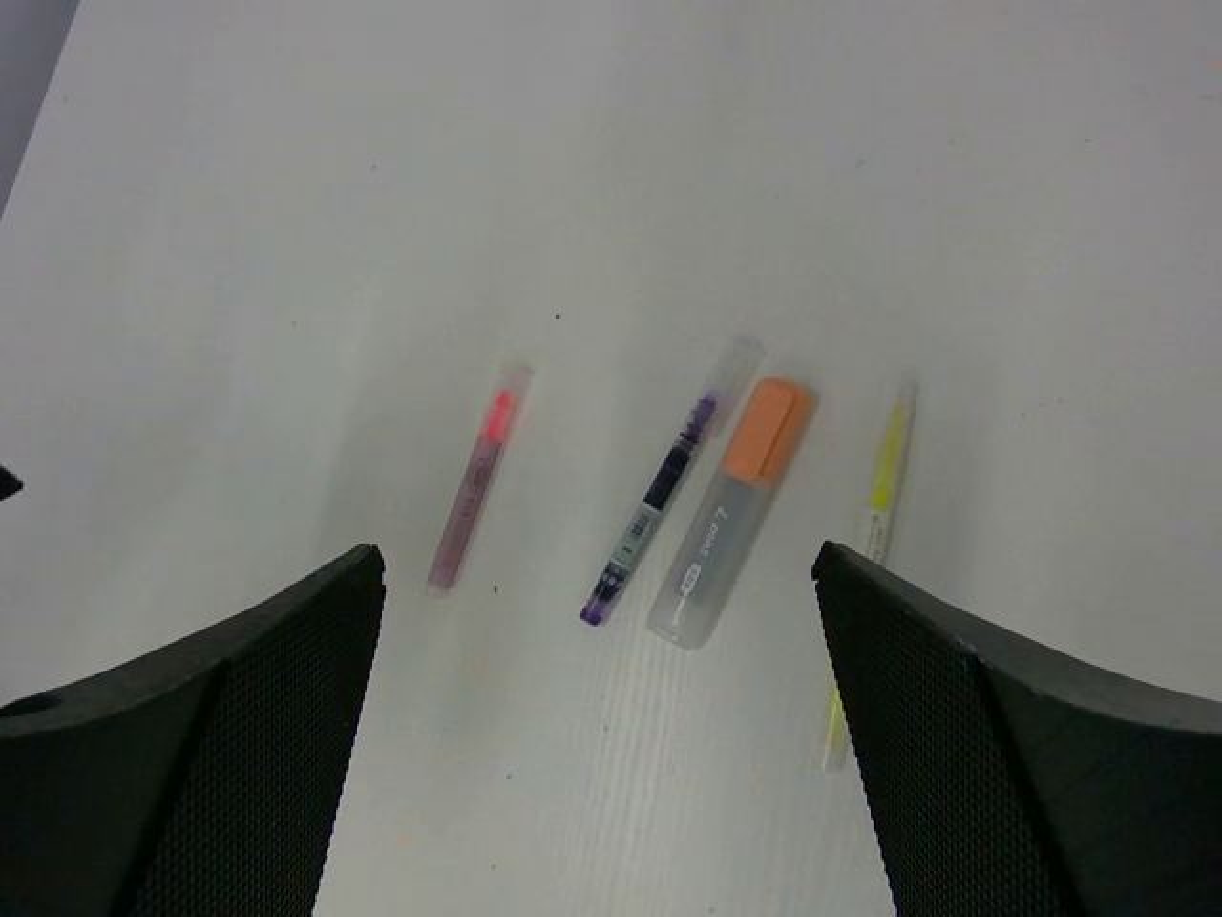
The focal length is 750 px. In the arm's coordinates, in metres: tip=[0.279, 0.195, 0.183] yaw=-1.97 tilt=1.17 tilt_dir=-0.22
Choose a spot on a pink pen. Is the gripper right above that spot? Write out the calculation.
Pink pen: at (478, 478)
Spot straight below the gripper: (767, 616)
Error right in the image ≈ -0.139 m
Error up in the image ≈ 0.072 m
Image right, in the arm's axes = (cos(yaw), sin(yaw)) = (cos(-1.97), sin(-1.97)) = (-0.389, -0.921)
Image up, in the arm's axes = (-sin(yaw), cos(yaw)) = (0.921, -0.389)
Move = error right × image right + error up × image up = -0.139 × (-0.389, -0.921) + 0.072 × (0.921, -0.389) = (0.120, 0.100) m
New position = tip + move = (0.279, 0.195) + (0.120, 0.100) = (0.399, 0.295) m
Length of the move = √(0.120² + 0.100²) = 0.156 m
Lined up (within 0.02 m)? 0.156 ≥ 0.02, so no
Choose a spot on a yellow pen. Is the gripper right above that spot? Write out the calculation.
Yellow pen: at (892, 449)
Spot straight below the gripper: (767, 616)
Error right in the image ≈ 0.055 m
Error up in the image ≈ 0.063 m
Image right, in the arm's axes = (cos(yaw), sin(yaw)) = (cos(-1.97), sin(-1.97)) = (-0.389, -0.921)
Image up, in the arm's axes = (-sin(yaw), cos(yaw)) = (0.921, -0.389)
Move = error right × image right + error up × image up = 0.055 × (-0.389, -0.921) + 0.063 × (0.921, -0.389) = (0.037, -0.075) m
New position = tip + move = (0.279, 0.195) + (0.037, -0.075) = (0.316, 0.120) m
Length of the move = √(0.037² + (-0.075)²) = 0.084 m
Lined up (within 0.02 m)? 0.084 ≥ 0.02, so no
